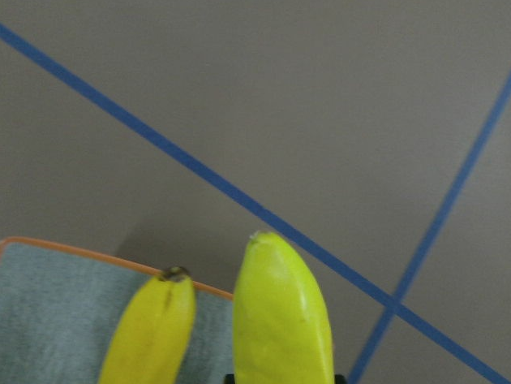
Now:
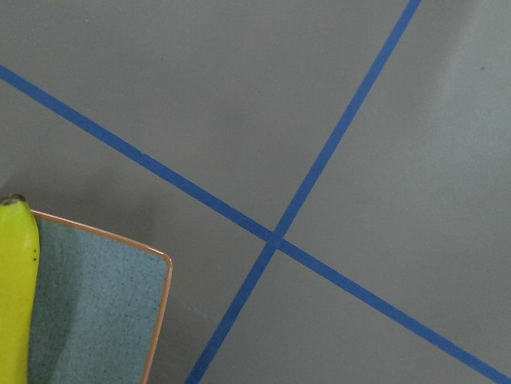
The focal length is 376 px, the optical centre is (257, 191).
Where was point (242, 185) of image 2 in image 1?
[362, 248]
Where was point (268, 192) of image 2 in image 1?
[387, 256]
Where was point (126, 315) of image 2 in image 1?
out of view
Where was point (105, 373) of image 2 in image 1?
out of view
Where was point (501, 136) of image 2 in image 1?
out of view
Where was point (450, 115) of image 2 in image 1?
out of view
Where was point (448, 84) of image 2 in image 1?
out of view
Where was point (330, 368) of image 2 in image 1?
out of view
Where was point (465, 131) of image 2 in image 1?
out of view
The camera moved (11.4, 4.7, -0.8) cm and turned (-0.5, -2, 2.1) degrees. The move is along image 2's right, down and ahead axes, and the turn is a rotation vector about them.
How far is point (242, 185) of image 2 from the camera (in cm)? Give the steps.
In image 1: (362, 248)
Lens distortion: small
With the camera's turn undone = (362, 248) rotated by (0.5, 2, -2.1) degrees = (378, 241)
Disparity in x = 378 - 242 = 136 px
Pixels from centre = 378 - 257 = 121 px
Depth = (focal length * move right - pixels from centre * move ahead) / disparity = (376 * 11.4 - 121 * (-0.8)) / 136 = (4286.4 - (-96.8)) / 136 = 4383.2 / 136 = 32.2 cm
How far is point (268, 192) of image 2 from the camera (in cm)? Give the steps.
In image 1: (387, 256)
Lens distortion: small
With the camera's turn undone = (387, 256) rotated by (0.5, 2, -2.1) degrees = (404, 248)
Disparity in x = 404 - 268 = 136 px
Pixels from centre = 404 - 257 = 147 px
Depth = (focal length * move right - pixels from centre * move ahead) / disparity = (376 * 11.4 - 147 * (-0.8)) / 136 = (4286.4 - (-117.6)) / 136 = 4404 / 136 = 32.4 cm
